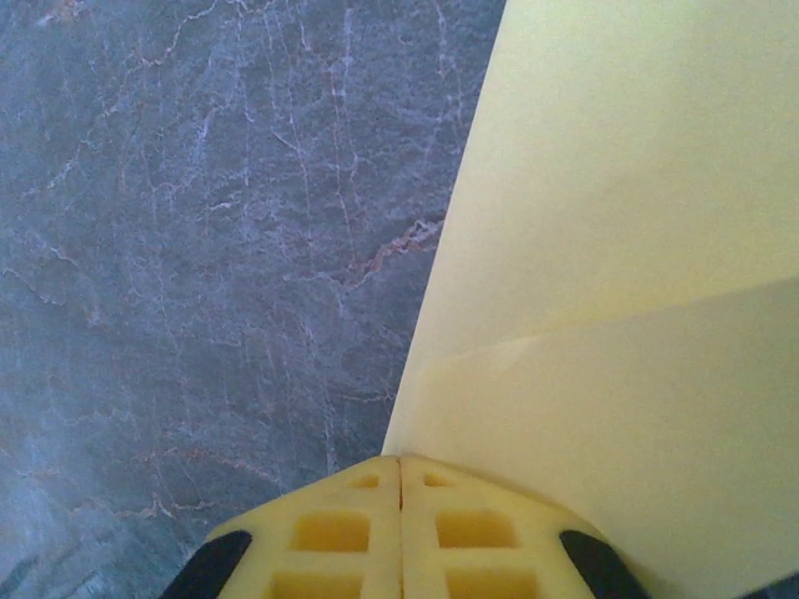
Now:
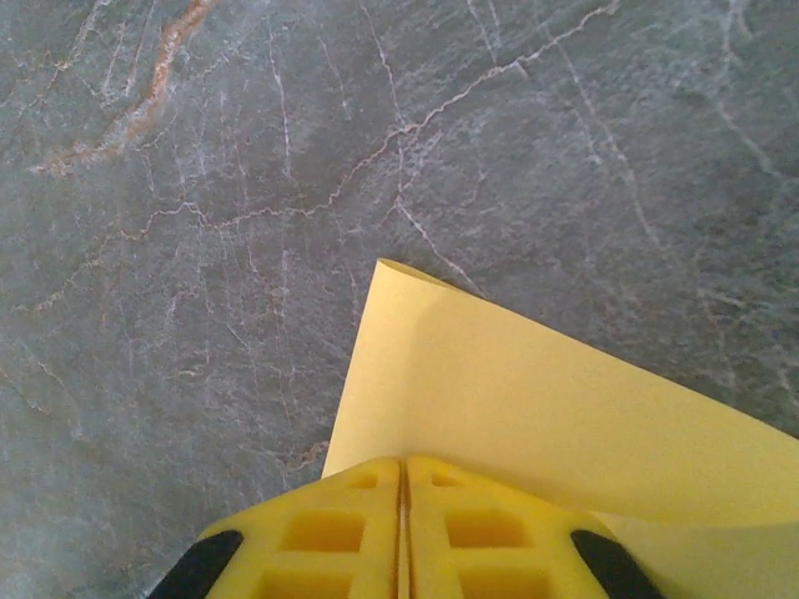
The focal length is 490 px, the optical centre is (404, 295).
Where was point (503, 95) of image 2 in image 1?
out of view
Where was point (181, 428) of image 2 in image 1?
[213, 276]
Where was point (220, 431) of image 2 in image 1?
[260, 265]
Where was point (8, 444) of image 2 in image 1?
[21, 351]
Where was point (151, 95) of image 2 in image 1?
out of view
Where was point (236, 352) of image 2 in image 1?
[282, 161]
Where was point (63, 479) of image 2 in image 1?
[79, 374]
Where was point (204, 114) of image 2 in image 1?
out of view
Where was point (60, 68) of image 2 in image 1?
out of view
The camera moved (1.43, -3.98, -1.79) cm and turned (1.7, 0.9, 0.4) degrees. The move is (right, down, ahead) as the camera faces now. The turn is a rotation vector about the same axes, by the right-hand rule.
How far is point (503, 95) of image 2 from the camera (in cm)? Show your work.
Same point in image 1: out of view, so can't triangulate
Estimated depth ≈ 7.6 cm
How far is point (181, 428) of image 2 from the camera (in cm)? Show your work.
Same point in image 1: (213, 276)
Lens distortion: small
With the camera's turn undone = (213, 276) rotated by (-1.7, -0.9, -0.4) degrees = (204, 292)
Disparity in y = 292 - 428 = -136 px
Pixels from centre = 292 - 295 = -3 px
Depth = (focal length × move down - pixels from centre × move ahead) / disparity = (490 × (-3.98) - (-3) × (-1.79)) / (-136) = (-1950.2 - 5.37) / (-136) = -1955.57 / (-136) = 14.4 cm
